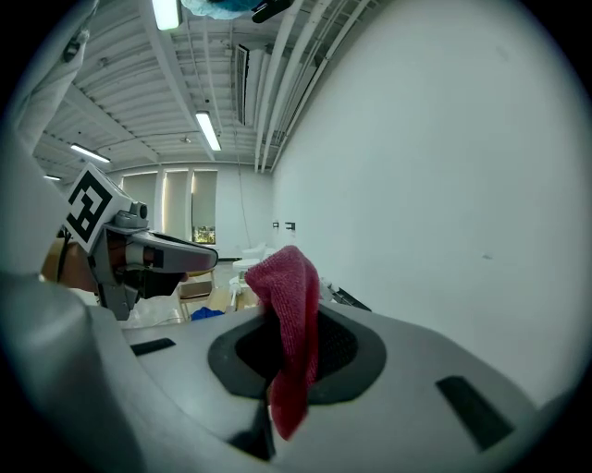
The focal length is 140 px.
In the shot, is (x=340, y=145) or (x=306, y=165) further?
(x=306, y=165)

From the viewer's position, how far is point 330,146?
946 mm

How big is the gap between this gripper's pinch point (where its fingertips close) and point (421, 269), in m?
0.510

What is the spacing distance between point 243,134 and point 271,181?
1.519 meters

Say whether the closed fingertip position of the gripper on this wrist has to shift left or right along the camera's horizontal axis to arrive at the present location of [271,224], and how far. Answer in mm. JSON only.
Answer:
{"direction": "left", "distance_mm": 768}

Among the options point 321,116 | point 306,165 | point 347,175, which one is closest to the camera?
point 347,175

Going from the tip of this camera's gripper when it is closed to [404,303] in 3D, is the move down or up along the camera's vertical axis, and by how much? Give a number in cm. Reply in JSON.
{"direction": "down", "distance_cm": 22.3}

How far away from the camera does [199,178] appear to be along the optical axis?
3.350 m

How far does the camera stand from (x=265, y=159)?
2.972 metres

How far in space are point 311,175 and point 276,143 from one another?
5.658 ft

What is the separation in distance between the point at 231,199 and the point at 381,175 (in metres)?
3.794

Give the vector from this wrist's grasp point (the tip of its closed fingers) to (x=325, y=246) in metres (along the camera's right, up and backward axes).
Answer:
(0.201, -0.062, -0.937)

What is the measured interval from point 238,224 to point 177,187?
212.3cm

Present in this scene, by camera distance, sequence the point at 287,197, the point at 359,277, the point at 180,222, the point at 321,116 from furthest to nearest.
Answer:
the point at 180,222 → the point at 287,197 → the point at 321,116 → the point at 359,277

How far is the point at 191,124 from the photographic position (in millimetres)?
1638

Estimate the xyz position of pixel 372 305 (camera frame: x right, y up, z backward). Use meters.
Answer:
(0.346, -0.355, -0.576)

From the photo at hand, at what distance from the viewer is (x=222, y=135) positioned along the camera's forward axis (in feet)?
7.798

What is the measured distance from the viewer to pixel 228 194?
138.86 inches

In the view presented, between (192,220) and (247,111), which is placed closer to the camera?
(247,111)

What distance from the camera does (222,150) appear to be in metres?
2.979

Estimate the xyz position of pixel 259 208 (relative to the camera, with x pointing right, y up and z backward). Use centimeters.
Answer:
(-110.3, 62.8, -372.5)

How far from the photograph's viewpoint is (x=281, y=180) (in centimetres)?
262.5

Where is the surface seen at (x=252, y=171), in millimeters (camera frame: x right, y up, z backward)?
(-1329, 1707, -3694)

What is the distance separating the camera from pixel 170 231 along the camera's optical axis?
306.8cm

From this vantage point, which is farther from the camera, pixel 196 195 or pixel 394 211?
pixel 196 195

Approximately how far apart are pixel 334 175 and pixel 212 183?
3.815m

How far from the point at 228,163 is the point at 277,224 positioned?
2.440m
